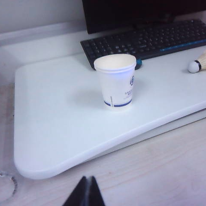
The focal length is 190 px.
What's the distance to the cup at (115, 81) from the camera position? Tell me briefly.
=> Around 0.325 m.
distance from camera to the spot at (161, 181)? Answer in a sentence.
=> It's 0.300 m away.
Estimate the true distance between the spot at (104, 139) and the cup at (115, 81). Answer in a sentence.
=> It comes to 0.097 m.
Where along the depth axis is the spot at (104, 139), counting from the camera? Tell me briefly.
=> 0.311 m from the camera.
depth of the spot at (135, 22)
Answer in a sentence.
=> The camera is 0.617 m from the spot at (135, 22).
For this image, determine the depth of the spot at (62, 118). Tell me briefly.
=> Approximately 0.371 m.
